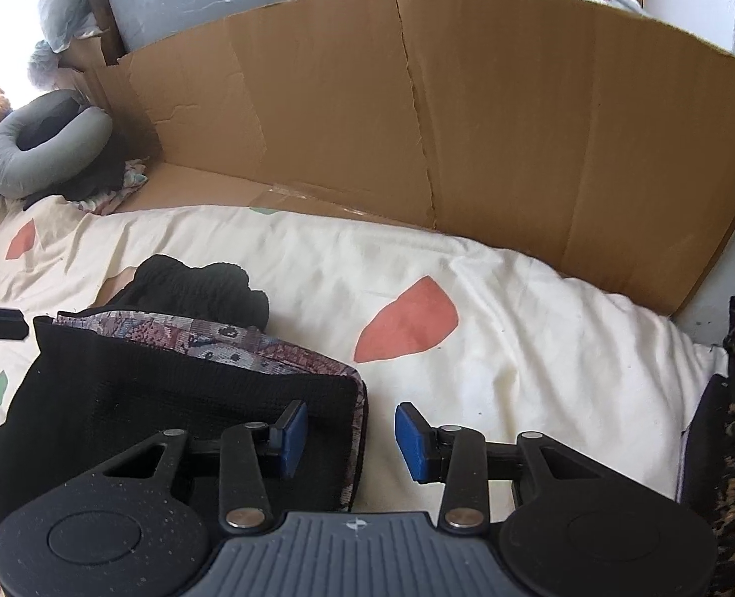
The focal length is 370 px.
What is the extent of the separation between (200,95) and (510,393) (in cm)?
46.2

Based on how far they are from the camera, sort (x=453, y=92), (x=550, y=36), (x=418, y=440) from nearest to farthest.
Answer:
(x=418, y=440) → (x=550, y=36) → (x=453, y=92)

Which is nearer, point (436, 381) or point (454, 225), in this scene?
point (436, 381)

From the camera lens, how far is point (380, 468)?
0.181m

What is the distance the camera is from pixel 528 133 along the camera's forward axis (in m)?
0.204

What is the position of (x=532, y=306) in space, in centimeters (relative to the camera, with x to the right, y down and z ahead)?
(11.0, 0.4, 23.2)

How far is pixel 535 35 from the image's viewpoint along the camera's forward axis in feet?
0.487

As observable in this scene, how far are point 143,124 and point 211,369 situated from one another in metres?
0.578

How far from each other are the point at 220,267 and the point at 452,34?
0.211m

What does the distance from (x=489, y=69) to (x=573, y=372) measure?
189mm

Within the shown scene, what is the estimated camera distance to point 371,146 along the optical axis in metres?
0.300

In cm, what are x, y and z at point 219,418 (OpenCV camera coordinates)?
(-6.6, 5.3, 15.1)

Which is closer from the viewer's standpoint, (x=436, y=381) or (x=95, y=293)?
(x=436, y=381)

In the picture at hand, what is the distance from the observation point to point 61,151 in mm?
403

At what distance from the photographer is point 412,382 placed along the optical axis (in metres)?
0.220

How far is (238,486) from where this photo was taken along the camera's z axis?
0.063m

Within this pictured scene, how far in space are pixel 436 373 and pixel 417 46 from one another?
21.0cm

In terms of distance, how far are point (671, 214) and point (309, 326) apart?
26.0 centimetres

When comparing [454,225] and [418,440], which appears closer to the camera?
[418,440]

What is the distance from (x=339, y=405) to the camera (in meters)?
0.156

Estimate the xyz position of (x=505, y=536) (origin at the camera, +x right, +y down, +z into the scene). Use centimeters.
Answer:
(2.3, 3.8, 4.8)

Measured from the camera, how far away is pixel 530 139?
0.680 feet

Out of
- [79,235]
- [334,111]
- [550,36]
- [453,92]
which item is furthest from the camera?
[79,235]
